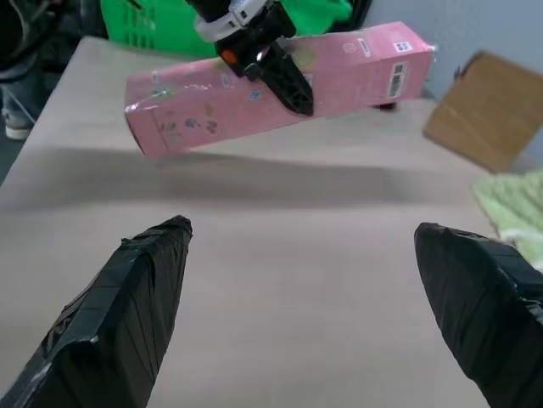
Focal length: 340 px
**Question:** Compare the spot at pixel x=168, y=232 with the spot at pixel x=456, y=163: which one is closer to the camera?
**Answer:** the spot at pixel x=168, y=232

**Question:** Could you estimate how far the spot at pixel x=43, y=131 is from the camera?
**Answer:** 0.340 m

**Question:** Estimate the camera's range to the spot at pixel x=416, y=44.
**Answer:** 0.317 m

**Question:** What distance separates the spot at pixel x=512, y=267 from the camera?
**Answer:** 0.065 m

**Question:** Need depth of the spot at pixel x=449, y=105 from the camera.
**Answer:** 0.516 m

**Question:** So how far away from us is the spot at pixel x=494, y=299 in this picture?
**Answer:** 0.065 m

